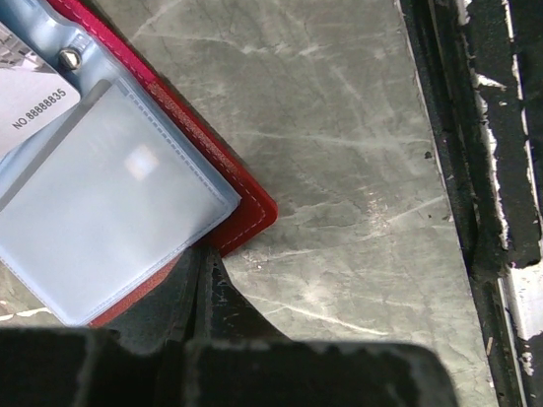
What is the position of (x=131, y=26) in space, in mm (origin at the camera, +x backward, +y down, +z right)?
(-119, -51, -41)

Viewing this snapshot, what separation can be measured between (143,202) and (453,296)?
107mm

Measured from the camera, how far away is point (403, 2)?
108 mm

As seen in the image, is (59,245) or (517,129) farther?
(59,245)

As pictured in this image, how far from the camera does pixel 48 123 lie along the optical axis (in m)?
0.13

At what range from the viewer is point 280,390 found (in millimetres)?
31

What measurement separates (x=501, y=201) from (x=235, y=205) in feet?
0.25

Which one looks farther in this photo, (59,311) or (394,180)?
(59,311)

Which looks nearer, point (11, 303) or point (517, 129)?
point (517, 129)

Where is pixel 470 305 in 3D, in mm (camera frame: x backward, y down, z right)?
(-147, 33, 64)

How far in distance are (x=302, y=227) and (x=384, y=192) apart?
1.11 inches

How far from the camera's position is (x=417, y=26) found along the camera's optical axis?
0.11 meters

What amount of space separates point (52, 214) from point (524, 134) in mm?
148

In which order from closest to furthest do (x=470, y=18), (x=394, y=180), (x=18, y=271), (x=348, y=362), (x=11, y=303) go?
(x=348, y=362)
(x=470, y=18)
(x=394, y=180)
(x=18, y=271)
(x=11, y=303)

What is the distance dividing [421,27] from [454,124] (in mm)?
27

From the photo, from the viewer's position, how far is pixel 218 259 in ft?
0.42

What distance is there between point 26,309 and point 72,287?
2.06 inches

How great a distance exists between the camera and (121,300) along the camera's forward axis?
0.511 ft

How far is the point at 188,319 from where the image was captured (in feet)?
0.27

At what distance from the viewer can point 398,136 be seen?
0.12m

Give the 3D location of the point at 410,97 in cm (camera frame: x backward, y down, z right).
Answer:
(-11.8, -2.8, 3.6)

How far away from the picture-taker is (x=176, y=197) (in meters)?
0.14

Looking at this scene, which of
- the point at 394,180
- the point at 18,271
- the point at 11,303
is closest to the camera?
the point at 394,180
